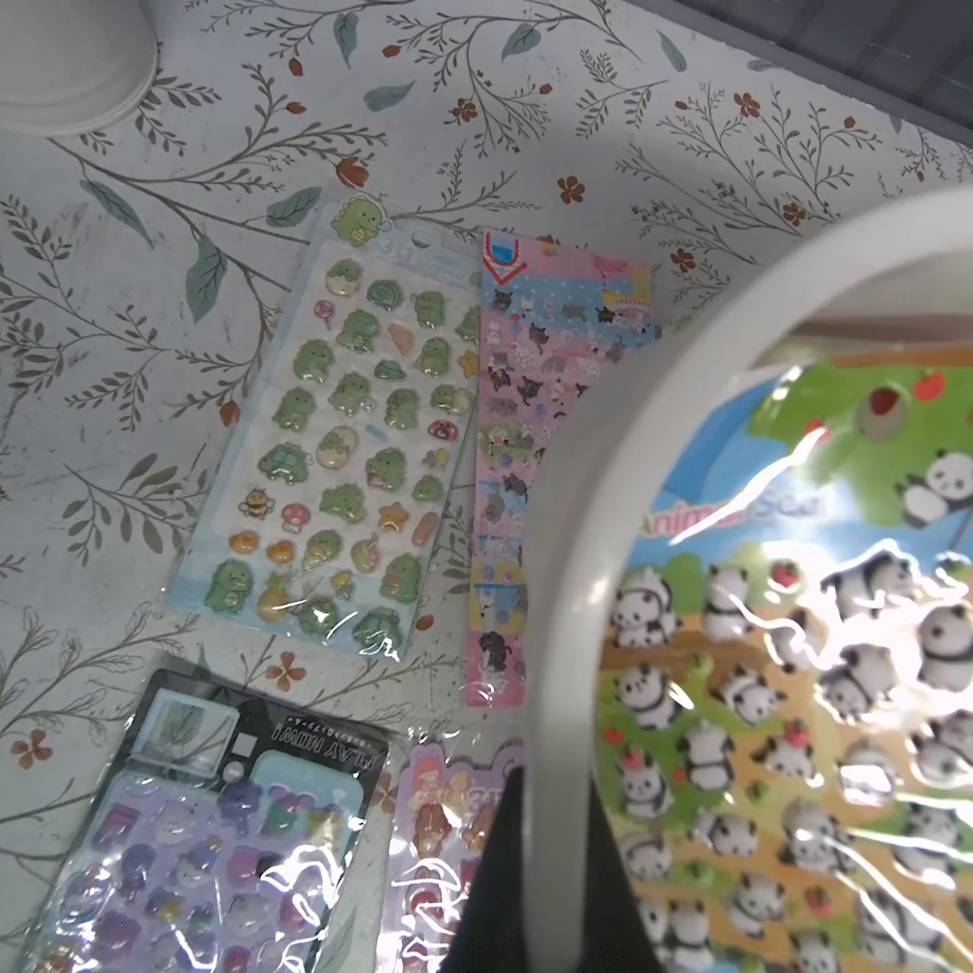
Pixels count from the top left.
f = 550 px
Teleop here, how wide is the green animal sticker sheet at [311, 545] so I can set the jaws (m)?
0.093 meters
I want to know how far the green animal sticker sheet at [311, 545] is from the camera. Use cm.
23.3 centimeters
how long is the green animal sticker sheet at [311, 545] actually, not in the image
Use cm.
18.8 centimeters
